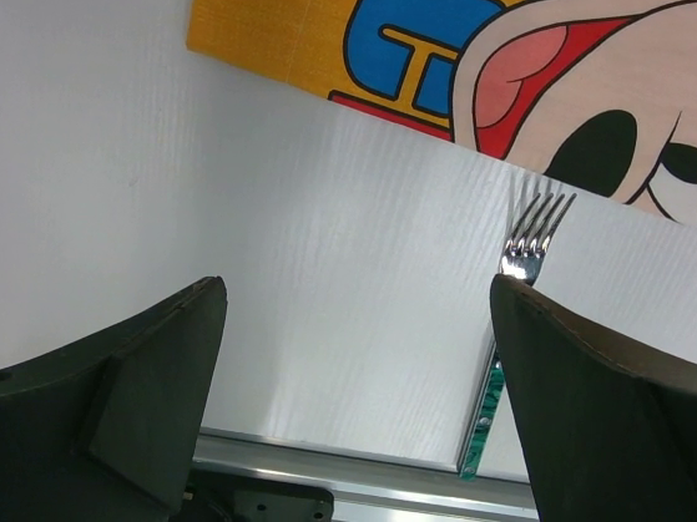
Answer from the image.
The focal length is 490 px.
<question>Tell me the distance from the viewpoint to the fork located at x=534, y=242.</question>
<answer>That's 11 inches.</answer>
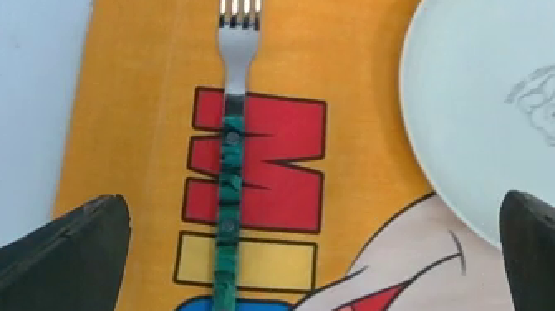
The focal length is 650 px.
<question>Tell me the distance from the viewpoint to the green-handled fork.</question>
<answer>That's 13 inches.</answer>
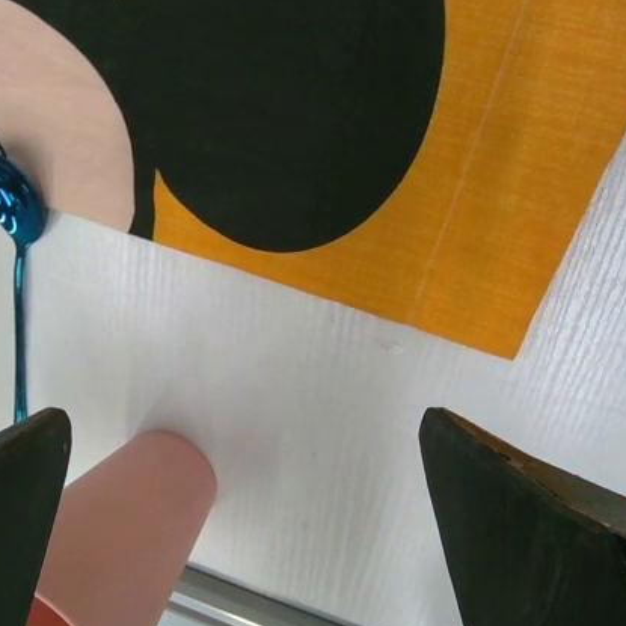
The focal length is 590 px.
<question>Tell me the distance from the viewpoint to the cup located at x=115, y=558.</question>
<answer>That's 9 inches.</answer>
